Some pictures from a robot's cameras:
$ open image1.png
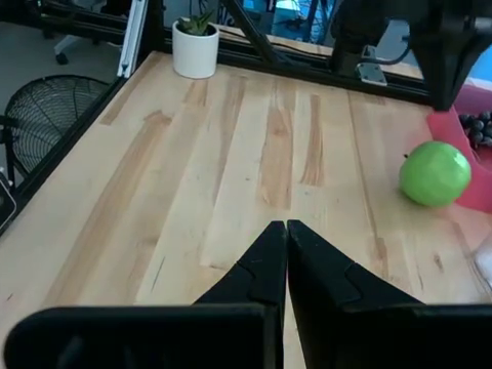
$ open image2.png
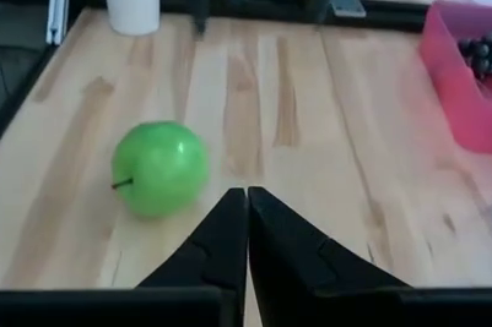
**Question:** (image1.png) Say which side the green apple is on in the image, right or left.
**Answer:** Right.

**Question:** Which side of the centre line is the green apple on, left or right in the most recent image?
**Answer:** Left.

